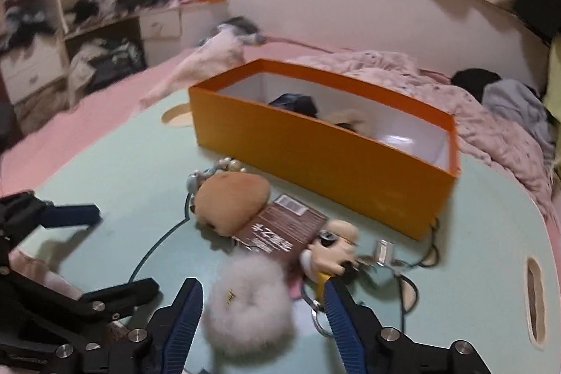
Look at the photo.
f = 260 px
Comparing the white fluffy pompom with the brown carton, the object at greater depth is the brown carton.
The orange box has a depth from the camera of 178 mm.
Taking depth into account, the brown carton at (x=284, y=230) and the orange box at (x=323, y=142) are 68 mm apart.
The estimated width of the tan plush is 53 mm.
